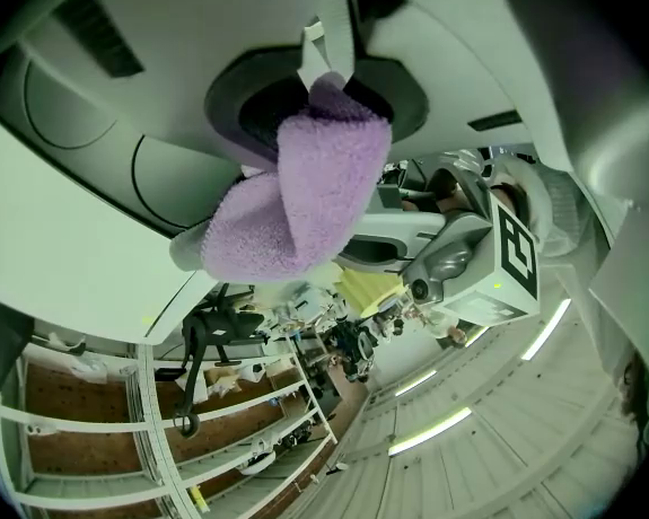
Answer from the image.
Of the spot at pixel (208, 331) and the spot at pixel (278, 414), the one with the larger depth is the spot at pixel (278, 414).
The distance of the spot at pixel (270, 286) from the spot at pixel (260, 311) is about 0.54 m.
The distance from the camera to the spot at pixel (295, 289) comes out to 2.18 m.
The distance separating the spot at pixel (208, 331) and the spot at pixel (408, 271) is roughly 1.38 m.
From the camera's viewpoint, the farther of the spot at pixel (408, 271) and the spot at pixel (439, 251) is the spot at pixel (408, 271).
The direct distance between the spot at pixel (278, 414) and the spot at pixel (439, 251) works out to 3.05 m.
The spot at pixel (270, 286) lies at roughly 1.87 m from the camera.
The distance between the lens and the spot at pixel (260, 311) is 2.13 m.
